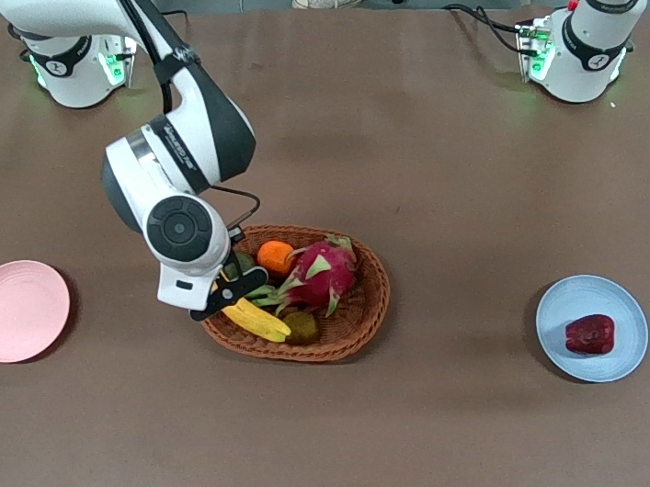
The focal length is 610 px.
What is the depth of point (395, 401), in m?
1.063
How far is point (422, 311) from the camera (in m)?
1.123
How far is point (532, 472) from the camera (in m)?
1.018
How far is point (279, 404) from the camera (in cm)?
106.4
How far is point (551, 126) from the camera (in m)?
1.258
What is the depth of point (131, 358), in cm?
110.0
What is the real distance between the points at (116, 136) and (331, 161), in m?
0.455
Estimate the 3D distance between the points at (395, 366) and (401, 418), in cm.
9.3
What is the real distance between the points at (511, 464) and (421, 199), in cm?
52.2
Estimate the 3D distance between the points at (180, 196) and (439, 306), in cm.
61.9
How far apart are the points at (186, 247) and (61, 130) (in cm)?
81.1
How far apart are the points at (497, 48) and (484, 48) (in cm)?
3.0
